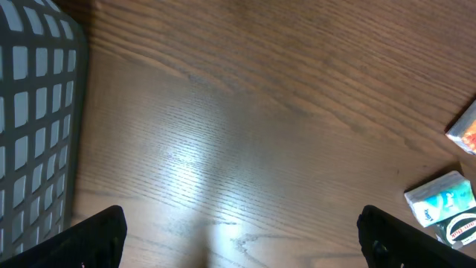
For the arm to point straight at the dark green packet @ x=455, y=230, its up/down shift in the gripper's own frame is 20.5 centimetres down.
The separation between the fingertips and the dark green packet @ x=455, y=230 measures 41.7 centimetres.
